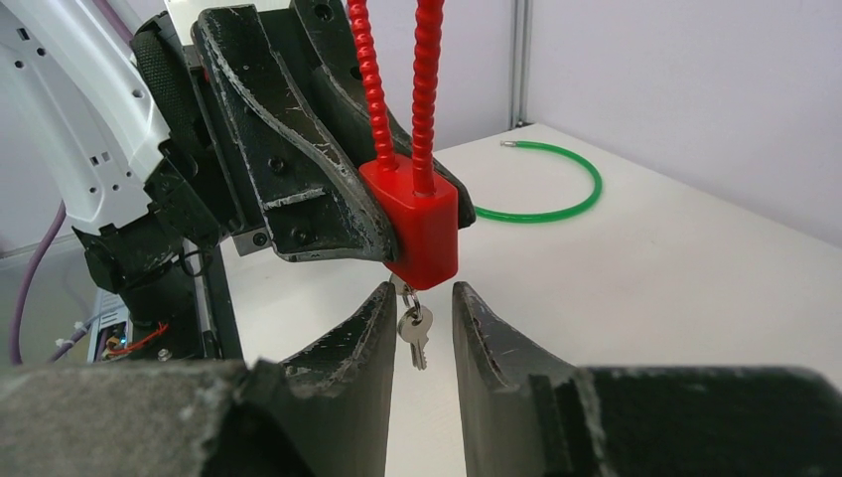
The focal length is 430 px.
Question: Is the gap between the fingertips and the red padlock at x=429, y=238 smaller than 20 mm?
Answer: nope

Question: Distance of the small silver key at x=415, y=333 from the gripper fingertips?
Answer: I estimate 0.016 m.

